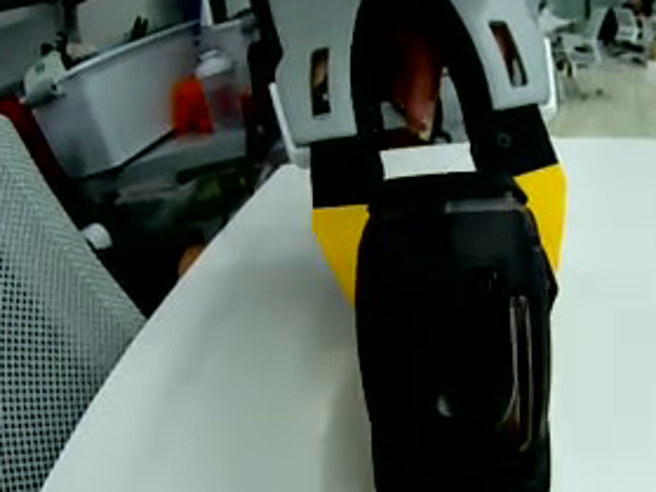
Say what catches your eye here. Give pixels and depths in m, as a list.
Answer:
- tape measure (457,344): 0.104 m

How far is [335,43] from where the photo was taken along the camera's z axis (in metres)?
0.160

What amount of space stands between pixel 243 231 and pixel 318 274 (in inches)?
4.18

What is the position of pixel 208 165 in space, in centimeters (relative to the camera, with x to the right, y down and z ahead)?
(-28.4, -18.5, 113.1)

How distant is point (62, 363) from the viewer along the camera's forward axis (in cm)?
24.4

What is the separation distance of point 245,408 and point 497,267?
0.131 m

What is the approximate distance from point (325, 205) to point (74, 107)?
1092mm

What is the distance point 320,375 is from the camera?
7.98 inches

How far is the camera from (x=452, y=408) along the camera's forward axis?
104 mm

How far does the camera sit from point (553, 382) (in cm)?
16.5

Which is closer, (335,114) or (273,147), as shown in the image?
(335,114)

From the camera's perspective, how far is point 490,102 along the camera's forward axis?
0.155m

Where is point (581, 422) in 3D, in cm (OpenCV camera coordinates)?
(8.5, 6.0, 14.5)

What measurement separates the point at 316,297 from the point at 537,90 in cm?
15.4

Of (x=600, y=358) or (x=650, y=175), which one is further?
(x=650, y=175)

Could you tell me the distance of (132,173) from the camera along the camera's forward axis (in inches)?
45.15

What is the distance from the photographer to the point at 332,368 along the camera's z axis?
20.6 cm
